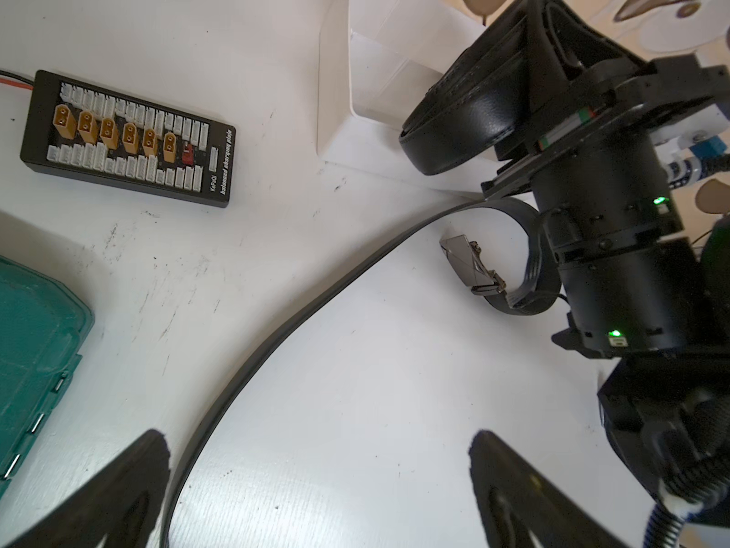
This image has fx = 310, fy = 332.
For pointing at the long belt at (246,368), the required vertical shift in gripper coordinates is down.
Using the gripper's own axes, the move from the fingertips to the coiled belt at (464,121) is 9.8 cm right, 7.9 cm up and 16.5 cm forward.
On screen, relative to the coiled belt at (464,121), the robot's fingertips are lower.
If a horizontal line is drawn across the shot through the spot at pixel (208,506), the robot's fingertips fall above it.
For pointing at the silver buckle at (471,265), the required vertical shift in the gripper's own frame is down.
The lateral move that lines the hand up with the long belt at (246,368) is 6.2 cm left.
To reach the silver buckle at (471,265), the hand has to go right.
